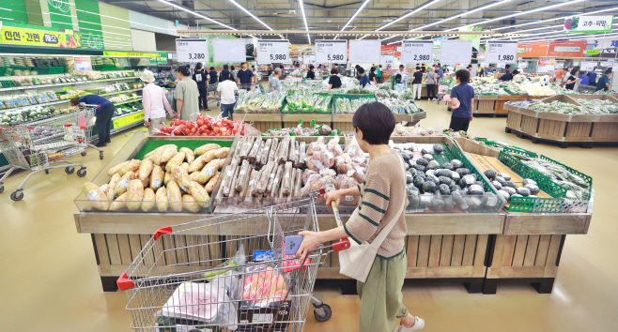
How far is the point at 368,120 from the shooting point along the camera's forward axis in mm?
1609

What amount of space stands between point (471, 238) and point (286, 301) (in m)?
1.68

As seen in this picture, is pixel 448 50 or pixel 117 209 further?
pixel 448 50

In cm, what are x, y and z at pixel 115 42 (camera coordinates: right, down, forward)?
(-679, -433, 1224)

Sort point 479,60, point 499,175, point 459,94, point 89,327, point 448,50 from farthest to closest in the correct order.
point 479,60, point 448,50, point 459,94, point 499,175, point 89,327

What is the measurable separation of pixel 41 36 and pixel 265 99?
15.1 ft

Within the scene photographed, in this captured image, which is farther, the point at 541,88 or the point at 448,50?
the point at 541,88

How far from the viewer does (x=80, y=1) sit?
10438mm

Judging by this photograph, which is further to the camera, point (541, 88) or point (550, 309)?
point (541, 88)

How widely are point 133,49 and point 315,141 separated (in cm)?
1250

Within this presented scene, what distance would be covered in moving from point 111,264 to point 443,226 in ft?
8.61

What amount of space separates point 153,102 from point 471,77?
53.0 feet

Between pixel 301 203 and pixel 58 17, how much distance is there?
34.5ft

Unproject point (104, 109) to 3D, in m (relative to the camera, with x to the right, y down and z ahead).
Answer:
(-4.25, -1.18, 7.27)

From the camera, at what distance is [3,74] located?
6246mm

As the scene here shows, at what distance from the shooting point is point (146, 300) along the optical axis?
1.66 metres

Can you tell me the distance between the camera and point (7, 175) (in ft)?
16.9

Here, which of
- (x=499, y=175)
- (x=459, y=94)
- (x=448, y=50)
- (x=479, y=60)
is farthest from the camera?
(x=479, y=60)

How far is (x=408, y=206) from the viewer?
2.59m

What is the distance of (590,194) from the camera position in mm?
2721

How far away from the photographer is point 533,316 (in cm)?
261

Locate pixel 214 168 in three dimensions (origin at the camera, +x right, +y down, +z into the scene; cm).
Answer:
(-80, 2, 298)

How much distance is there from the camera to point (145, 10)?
1567cm
